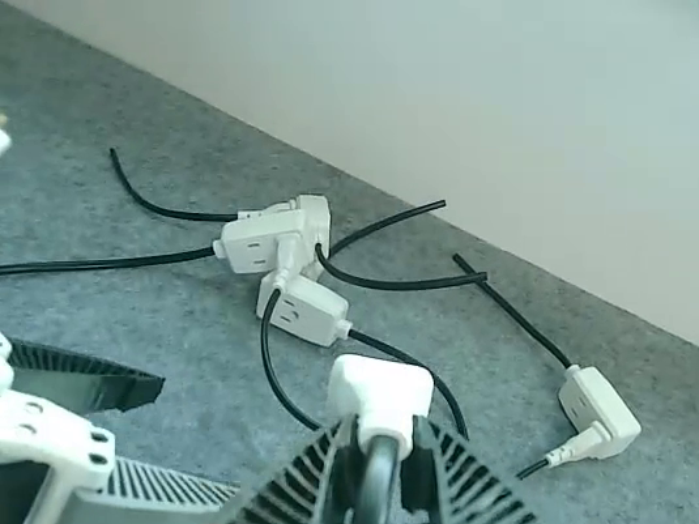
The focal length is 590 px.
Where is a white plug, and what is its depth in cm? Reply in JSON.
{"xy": [605, 424], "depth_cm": 33.2}
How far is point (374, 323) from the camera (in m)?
0.372
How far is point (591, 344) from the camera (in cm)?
41.9
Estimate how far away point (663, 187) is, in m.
0.405
